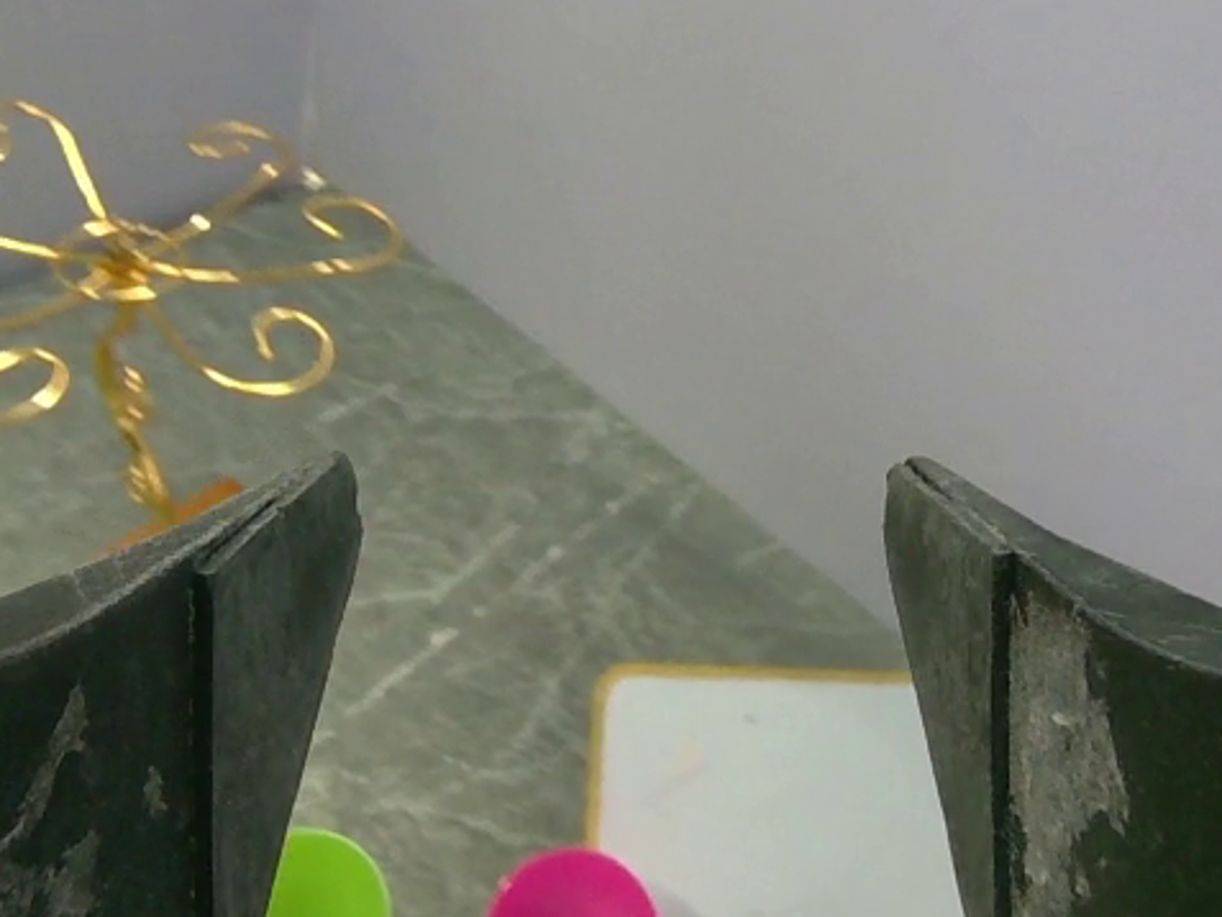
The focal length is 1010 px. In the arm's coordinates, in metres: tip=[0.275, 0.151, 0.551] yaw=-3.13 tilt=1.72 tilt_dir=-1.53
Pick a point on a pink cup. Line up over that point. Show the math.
Pink cup: pixel (570, 913)
Where the gripper would land: below the image
Error right in the image ≈ 0.066 m
Error up in the image ≈ 0.088 m
Image right, in the arm's axes = (cos(yaw), sin(yaw)) = (cos(-3.13), sin(-3.13)) = (-1.000, -0.012)
Image up, in the arm's axes = (-sin(yaw), cos(yaw)) = (0.012, -1.000)
Move = error right × image right + error up × image up = 0.066 × (-1.000, -0.012) + 0.088 × (0.012, -1.000) = (-0.065, -0.089) m
Target = tip + move = (0.275, 0.151) + (-0.065, -0.089) = (0.210, 0.062) m
Length of the move = √((-0.065)² + (-0.089)²) = 0.110 m
Lined up before the move (within 0.02 m)? 0.110 ≥ 0.02, so no
